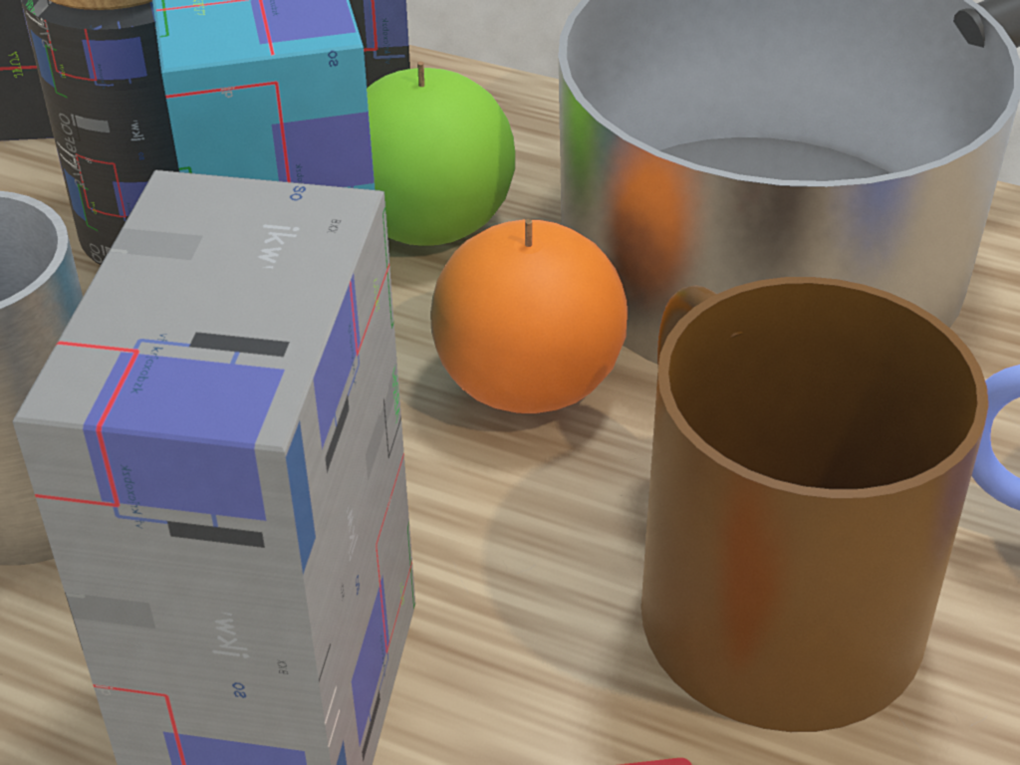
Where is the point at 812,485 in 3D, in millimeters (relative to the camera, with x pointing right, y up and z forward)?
(101, -35, 538)

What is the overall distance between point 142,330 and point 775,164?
392 millimetres

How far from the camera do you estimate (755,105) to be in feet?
2.31

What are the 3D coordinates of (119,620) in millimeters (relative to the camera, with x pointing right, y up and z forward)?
(-96, -58, 394)

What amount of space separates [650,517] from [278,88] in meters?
0.17

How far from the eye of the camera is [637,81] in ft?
2.22

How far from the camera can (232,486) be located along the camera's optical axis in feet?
1.16

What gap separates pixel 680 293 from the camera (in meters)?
0.51

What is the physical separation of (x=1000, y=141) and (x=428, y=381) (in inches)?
8.80

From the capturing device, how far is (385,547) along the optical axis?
464mm

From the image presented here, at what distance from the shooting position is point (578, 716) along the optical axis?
1.612ft

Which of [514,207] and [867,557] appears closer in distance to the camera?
[867,557]

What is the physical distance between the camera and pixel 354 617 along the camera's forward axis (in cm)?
43.1

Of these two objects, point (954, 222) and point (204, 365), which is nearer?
point (204, 365)

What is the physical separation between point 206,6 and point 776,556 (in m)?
0.23

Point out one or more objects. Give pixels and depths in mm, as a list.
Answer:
- mug [788, 559]: 435 mm
- pot [785, 125]: 708 mm

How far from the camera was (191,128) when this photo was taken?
0.47 m

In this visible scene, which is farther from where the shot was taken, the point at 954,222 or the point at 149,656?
the point at 954,222
